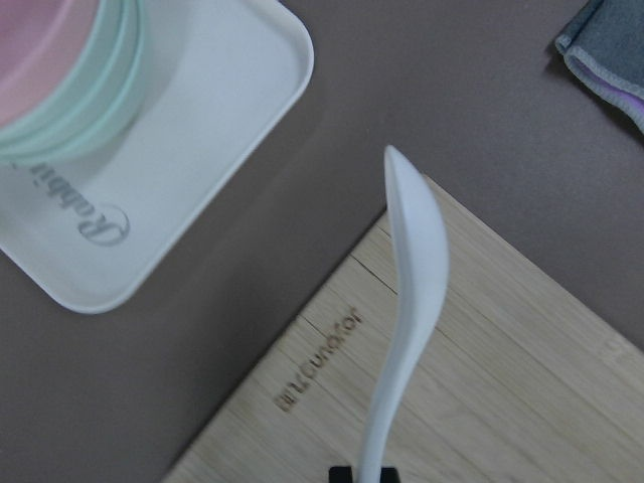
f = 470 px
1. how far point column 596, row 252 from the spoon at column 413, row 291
203 mm
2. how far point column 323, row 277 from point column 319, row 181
63 mm
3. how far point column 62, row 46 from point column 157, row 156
93 mm
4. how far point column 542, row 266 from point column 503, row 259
29 mm
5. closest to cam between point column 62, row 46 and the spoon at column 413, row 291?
the spoon at column 413, row 291
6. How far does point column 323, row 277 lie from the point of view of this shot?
302 mm
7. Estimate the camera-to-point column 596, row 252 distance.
298 mm
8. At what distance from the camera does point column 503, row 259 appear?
292 mm
